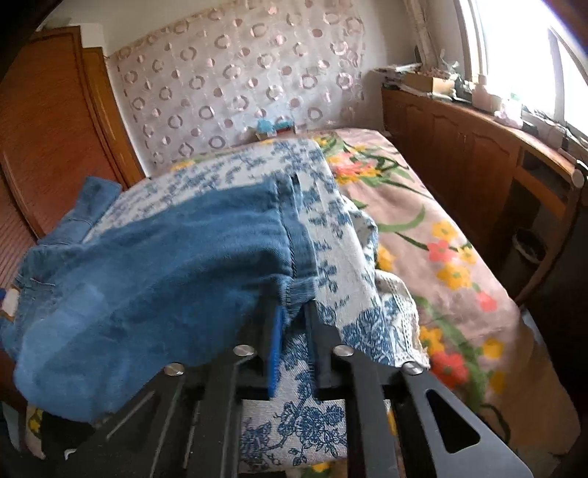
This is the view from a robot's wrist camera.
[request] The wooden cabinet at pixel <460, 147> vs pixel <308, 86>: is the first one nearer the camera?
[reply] Yes
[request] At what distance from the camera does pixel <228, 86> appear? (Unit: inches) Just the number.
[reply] 58.7
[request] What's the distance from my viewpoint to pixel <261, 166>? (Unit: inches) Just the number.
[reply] 13.8
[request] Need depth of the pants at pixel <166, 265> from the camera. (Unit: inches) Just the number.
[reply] 7.9
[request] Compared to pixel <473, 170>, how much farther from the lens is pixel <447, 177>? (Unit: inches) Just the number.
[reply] 9.7
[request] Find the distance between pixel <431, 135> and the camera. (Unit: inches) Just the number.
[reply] 43.4
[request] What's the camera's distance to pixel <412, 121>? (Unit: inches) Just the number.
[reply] 49.3
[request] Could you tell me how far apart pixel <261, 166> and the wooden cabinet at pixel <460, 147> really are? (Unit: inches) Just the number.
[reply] 45.0
